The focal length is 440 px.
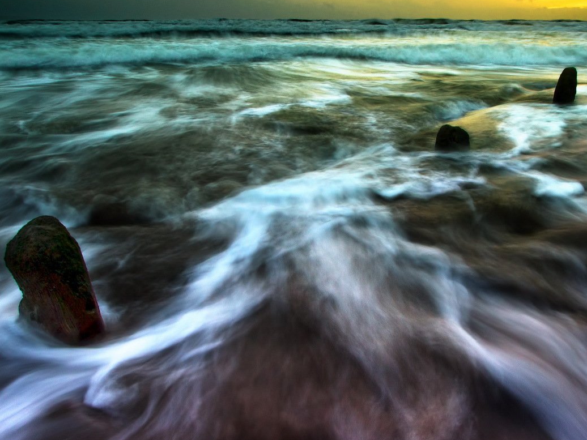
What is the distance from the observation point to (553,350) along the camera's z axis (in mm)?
1925

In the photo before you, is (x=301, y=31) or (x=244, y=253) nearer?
(x=244, y=253)

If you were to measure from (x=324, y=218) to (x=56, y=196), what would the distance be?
2351 mm

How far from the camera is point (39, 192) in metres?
4.40

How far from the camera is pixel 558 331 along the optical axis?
2035 mm

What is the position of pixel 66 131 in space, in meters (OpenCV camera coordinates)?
(-2.87, -1.20, 6.53)

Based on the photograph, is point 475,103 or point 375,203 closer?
point 375,203

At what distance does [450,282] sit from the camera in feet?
8.25

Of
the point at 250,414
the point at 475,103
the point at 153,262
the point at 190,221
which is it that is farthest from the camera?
the point at 475,103

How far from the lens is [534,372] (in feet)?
5.91

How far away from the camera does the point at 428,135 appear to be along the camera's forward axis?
5236mm

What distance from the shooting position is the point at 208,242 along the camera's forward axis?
10.8 ft

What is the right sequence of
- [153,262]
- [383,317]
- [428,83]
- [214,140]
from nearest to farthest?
[383,317] → [153,262] → [214,140] → [428,83]

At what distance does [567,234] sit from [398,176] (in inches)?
64.7

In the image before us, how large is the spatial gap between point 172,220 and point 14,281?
1.00 meters

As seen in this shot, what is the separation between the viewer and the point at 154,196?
4037 millimetres

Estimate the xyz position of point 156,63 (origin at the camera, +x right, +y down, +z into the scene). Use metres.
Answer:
(-3.81, -4.63, 13.75)

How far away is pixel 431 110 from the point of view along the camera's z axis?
6.45 meters

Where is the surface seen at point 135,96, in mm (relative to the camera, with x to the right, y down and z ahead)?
(-2759, -2295, 8754)

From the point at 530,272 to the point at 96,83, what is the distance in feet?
33.7

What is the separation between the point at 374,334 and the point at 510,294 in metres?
0.85

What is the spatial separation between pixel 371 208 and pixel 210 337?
1688 mm

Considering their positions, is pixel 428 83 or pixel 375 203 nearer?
pixel 375 203
